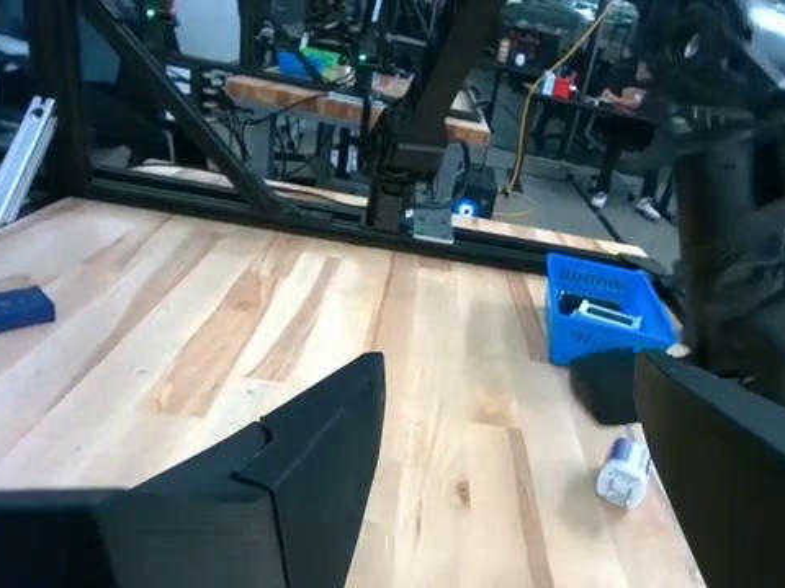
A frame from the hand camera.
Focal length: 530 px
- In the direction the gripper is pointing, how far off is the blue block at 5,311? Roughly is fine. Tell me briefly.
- Close to 252 millimeters.
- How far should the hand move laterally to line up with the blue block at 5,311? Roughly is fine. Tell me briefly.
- 347 millimeters left, roughly.
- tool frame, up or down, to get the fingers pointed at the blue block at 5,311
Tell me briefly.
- The gripper should go down.
